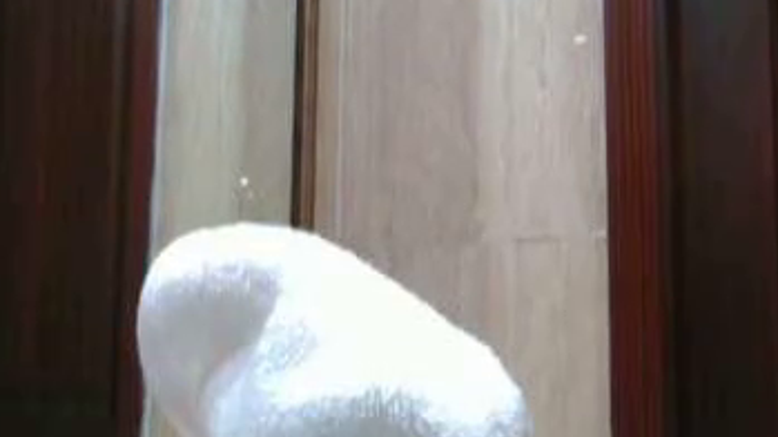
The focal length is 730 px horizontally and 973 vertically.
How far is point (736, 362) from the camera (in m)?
0.893
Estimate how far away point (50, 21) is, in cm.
145.2
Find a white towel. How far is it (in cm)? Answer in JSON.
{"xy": [310, 377], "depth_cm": 19.6}
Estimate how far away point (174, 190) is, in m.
1.162
